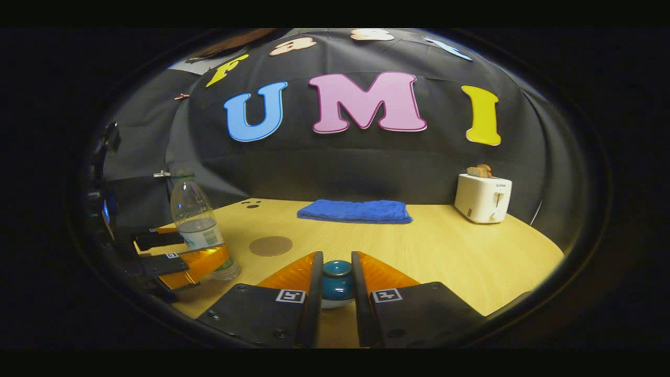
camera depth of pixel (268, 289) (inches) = 2.7
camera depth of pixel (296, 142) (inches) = 23.3
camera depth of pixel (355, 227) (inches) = 17.1
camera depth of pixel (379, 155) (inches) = 21.4
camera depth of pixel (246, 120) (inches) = 23.2
